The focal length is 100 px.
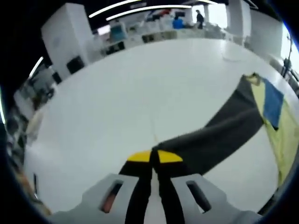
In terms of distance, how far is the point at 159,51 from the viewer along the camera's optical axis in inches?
21.23

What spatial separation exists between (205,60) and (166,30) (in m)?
2.047

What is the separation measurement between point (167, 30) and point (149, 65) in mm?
2088

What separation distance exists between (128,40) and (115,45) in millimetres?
2037

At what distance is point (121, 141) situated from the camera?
20.6 centimetres

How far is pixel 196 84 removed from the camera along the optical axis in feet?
0.937

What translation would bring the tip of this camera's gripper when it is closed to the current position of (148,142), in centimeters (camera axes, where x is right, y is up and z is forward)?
(-0.7, -1.7, 7.1)

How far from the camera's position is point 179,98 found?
259 mm

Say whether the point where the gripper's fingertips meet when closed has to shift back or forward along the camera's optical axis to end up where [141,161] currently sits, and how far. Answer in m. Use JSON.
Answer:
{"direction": "back", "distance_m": 0.039}

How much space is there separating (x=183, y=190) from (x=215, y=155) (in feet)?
0.466

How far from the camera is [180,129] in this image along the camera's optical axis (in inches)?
7.94

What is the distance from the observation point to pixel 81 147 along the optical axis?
208mm

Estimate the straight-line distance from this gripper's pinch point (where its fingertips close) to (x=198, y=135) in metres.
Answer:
0.100

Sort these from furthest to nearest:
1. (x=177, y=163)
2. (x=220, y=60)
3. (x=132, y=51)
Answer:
(x=132, y=51) → (x=220, y=60) → (x=177, y=163)

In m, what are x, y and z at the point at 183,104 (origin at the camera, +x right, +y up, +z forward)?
(0.077, 0.012, 0.242)

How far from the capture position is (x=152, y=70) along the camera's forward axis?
384 mm

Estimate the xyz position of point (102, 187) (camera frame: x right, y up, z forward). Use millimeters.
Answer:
(-34, -52, 44)

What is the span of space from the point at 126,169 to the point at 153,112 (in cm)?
17.9

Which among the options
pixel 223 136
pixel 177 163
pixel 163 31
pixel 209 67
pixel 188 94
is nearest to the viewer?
pixel 177 163

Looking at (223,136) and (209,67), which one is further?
(209,67)

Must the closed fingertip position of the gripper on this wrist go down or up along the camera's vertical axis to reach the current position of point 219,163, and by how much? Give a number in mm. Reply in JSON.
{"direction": "down", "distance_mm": 52}

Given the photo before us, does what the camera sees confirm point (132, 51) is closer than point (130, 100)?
No

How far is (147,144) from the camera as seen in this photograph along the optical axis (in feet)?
0.633

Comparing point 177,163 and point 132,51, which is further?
point 132,51

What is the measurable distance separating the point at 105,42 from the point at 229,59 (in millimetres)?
2359

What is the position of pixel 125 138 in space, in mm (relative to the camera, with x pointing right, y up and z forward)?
(-62, -66, 209)

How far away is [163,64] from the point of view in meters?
0.408
